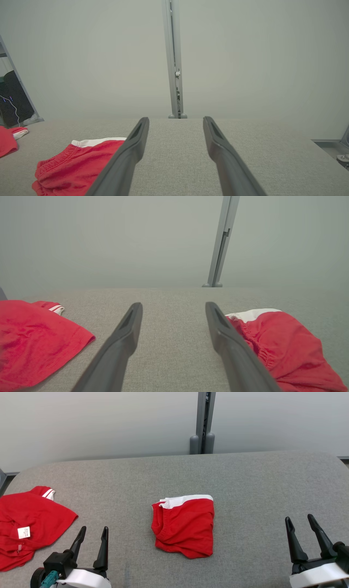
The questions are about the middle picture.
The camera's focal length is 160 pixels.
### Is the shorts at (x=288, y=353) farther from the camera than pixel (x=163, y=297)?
No.

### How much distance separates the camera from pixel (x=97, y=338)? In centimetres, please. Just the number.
27.1

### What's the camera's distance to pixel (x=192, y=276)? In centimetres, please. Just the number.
77.3

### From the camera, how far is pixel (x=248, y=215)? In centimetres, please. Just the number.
67.6

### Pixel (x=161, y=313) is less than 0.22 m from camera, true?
No.

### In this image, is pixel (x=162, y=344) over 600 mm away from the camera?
No.

